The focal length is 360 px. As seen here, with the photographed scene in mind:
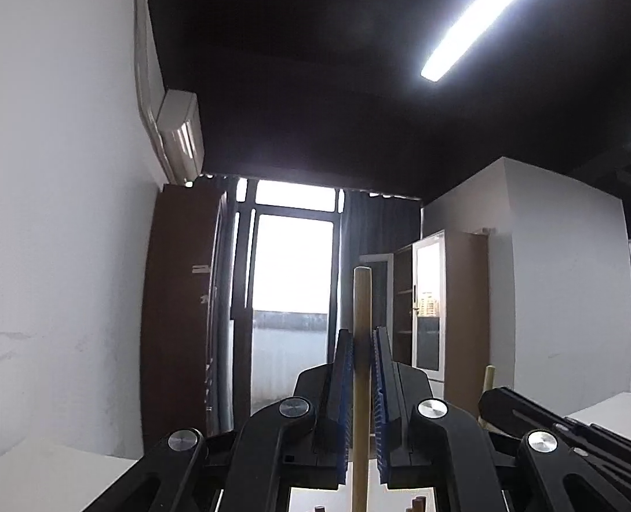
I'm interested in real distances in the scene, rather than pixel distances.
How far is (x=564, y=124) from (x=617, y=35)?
106.2 cm

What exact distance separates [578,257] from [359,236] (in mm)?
1872

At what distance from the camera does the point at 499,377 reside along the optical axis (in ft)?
6.452

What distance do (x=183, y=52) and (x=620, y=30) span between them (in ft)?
8.391

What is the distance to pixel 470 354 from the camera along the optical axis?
6.808ft

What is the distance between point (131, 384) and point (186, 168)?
56.27 inches

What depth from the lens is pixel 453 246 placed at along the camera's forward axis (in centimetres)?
220.1

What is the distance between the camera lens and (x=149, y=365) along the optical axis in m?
1.901

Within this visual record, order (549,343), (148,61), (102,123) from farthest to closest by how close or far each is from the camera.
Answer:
(549,343) → (148,61) → (102,123)

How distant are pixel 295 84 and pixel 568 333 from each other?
2.574 meters

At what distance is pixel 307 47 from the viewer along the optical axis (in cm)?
187.9

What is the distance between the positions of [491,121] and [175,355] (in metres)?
2.759

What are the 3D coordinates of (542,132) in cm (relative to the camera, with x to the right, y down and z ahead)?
(181.7, -102.4, 233.4)

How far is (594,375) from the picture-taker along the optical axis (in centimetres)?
193.3

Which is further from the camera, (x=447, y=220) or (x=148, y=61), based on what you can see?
(x=447, y=220)

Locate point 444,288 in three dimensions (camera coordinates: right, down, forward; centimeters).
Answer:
(81.8, 20.7, 214.7)

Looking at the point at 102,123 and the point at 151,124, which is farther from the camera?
the point at 151,124

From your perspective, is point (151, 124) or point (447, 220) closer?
point (151, 124)

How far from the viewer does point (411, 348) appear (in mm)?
2518

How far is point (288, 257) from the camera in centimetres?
323.3

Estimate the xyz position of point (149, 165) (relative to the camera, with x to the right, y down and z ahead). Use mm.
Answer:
(-962, -507, 1826)

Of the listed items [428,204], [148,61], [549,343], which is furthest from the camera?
[428,204]

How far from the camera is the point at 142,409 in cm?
184.1
